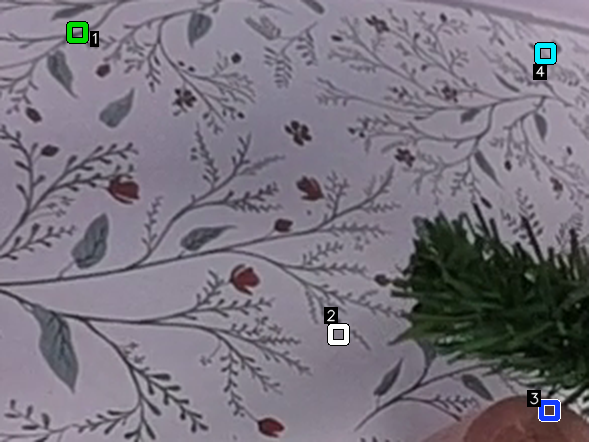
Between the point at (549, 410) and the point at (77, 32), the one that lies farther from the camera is the point at (77, 32).
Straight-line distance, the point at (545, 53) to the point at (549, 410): 15.5 inches.
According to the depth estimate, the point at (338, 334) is 13.4 inches from the camera.
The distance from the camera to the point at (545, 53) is 23.2 inches.
